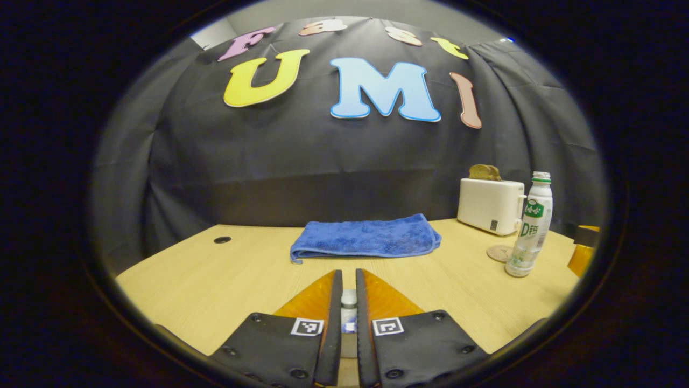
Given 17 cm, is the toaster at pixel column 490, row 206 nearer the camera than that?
No.

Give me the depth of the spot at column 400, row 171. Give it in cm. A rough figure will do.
About 53 cm.

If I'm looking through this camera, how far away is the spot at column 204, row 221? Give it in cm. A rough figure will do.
About 55 cm.

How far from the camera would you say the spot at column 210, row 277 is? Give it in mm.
About 232 mm.

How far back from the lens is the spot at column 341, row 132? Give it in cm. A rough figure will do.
About 50 cm.

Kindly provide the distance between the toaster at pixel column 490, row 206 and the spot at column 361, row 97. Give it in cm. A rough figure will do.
About 57 cm.

